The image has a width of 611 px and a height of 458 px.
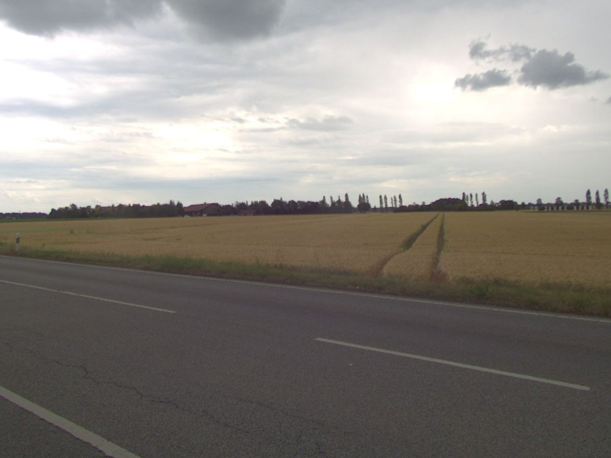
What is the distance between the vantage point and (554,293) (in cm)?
1013

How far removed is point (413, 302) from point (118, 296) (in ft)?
19.5

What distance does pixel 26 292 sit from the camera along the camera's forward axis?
11042 mm

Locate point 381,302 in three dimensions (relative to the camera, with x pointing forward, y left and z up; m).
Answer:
(9.91, -1.40, -1.34)

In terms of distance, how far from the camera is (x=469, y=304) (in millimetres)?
9529

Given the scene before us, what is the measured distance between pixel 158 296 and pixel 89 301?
1.41 metres

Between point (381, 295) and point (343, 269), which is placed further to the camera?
point (343, 269)

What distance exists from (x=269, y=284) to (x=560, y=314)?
6.41m

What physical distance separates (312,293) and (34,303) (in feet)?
17.8

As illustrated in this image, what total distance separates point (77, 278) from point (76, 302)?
489 cm

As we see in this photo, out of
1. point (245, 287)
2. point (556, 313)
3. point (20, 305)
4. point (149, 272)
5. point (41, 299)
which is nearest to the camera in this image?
point (556, 313)

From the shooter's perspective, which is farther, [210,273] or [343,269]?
[343,269]

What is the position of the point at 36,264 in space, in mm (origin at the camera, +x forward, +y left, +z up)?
(19473, 10484, -1339)

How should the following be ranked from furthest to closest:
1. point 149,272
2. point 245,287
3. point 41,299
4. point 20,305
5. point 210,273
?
1. point 149,272
2. point 210,273
3. point 245,287
4. point 41,299
5. point 20,305

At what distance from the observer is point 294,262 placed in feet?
61.9

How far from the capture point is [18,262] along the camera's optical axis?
2065cm

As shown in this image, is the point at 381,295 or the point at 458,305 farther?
the point at 381,295

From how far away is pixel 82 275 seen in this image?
580 inches

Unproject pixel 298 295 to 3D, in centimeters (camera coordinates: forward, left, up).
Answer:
(1071, 16, -133)

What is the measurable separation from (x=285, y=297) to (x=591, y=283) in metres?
6.95

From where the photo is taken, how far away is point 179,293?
1108 centimetres

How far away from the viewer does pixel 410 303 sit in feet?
31.7

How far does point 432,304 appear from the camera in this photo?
9.45 metres
